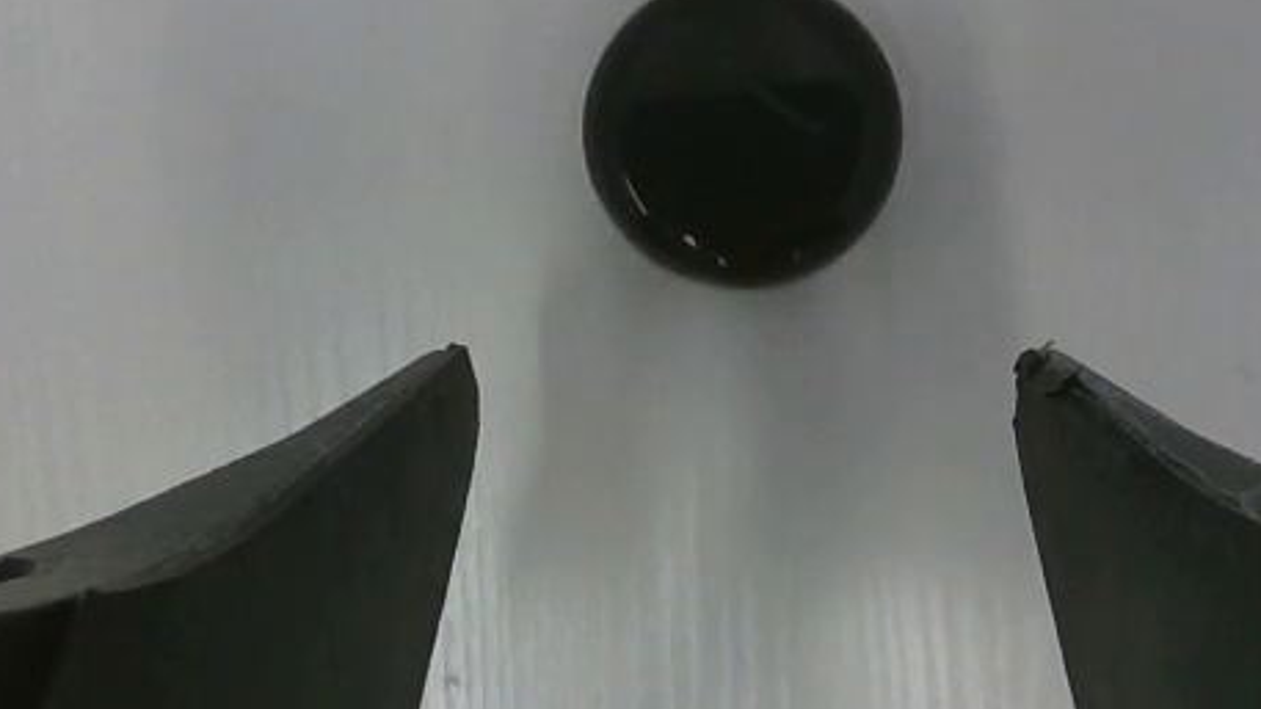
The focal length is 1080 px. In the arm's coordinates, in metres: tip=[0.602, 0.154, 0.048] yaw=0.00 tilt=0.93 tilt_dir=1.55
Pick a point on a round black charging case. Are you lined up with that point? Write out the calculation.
Round black charging case: pixel (743, 125)
Where the gripper would land, going straight down: (740, 357)
Gap right in the image ≈ 0.000 m
Gap up in the image ≈ 0.036 m
Image right, in the arm's axes = (cos(yaw), sin(yaw)) = (cos(0.00), sin(0.00)) = (1.000, 0.000)
Image up, in the arm's axes = (-sin(yaw), cos(yaw)) = (0.000, 1.000)
Move = gap right * image right + gap up * image up = 0.000 * (1.000, 0.000) + 0.036 * (0.000, 1.000) = (0.000, 0.036) m
Goal = tip + move = (0.602, 0.154) + (0.000, 0.036) = (0.602, 0.190) m
Distance to move = sqrt(0.000^2 + 0.036^2) = 0.036 m
Lined up (within 0.02 m)? 0.036 >= 0.02, so no
